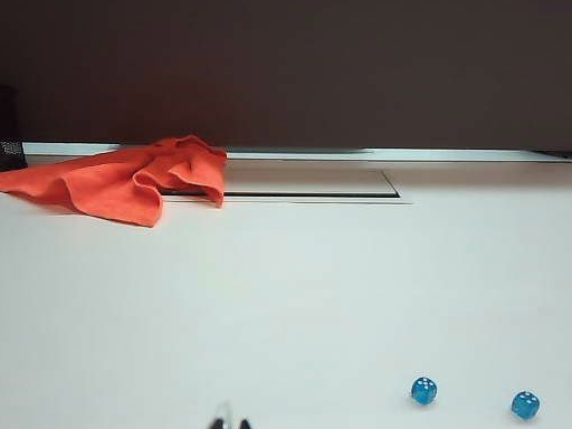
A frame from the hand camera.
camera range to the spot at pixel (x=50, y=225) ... 20.5in.
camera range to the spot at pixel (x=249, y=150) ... 28.7in.
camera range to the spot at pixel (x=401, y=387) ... 13.0in.
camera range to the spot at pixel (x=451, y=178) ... 27.4in.
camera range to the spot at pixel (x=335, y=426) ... 11.7in.
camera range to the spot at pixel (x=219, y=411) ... 11.9in.
